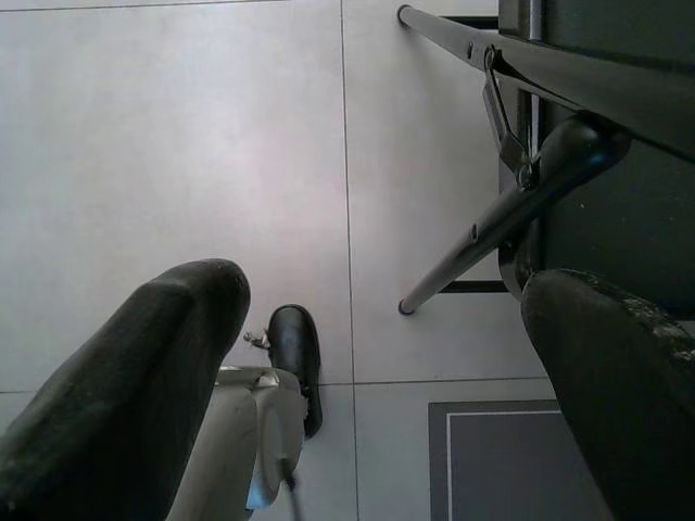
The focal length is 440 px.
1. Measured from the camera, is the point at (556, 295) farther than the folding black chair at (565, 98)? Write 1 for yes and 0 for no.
0
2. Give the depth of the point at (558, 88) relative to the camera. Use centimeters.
Somewhere near 19.1 centimeters.
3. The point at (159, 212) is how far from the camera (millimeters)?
That's 654 millimeters.
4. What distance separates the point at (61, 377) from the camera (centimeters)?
Estimated at 5.9 centimeters.
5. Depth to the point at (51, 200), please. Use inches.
Its depth is about 25.9 inches.
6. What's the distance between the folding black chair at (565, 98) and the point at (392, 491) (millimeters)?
Roughly 638 millimeters.
